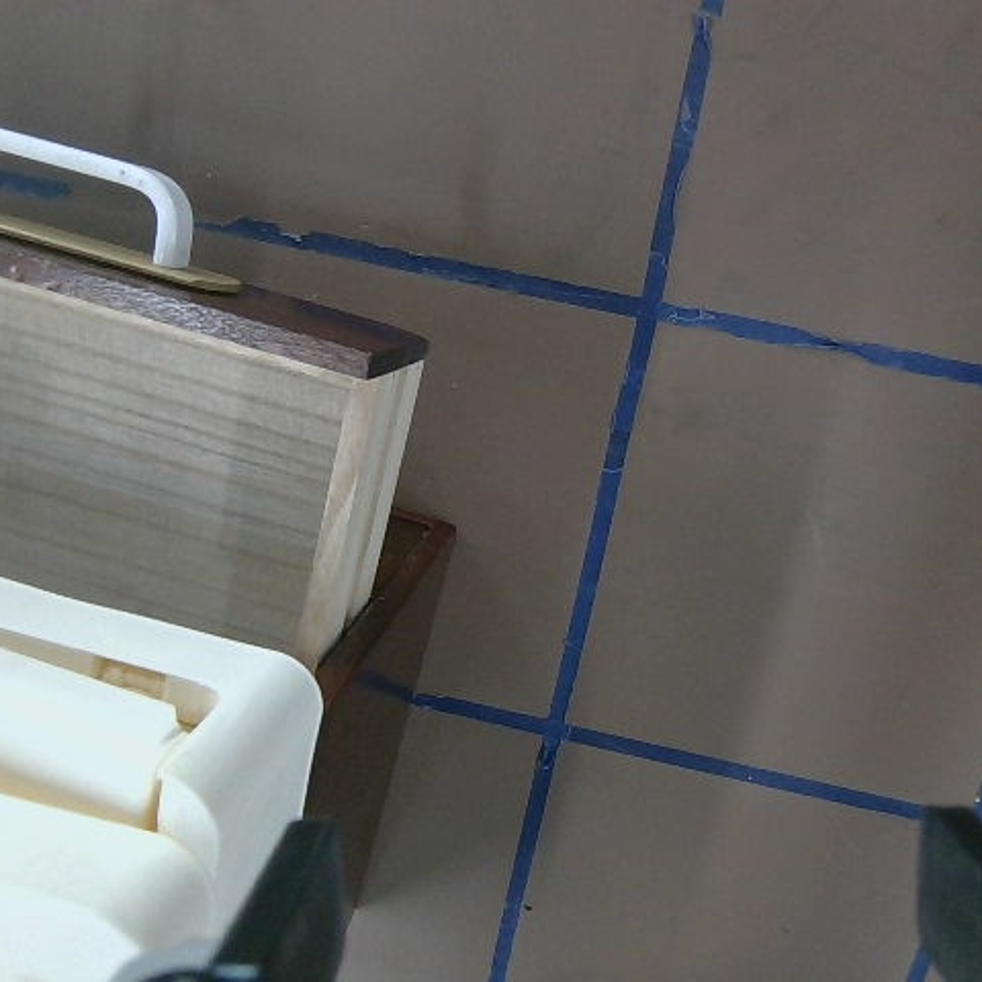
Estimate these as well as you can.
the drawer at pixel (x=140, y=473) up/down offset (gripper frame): 45 mm up
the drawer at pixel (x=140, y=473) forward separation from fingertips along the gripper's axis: 231 mm
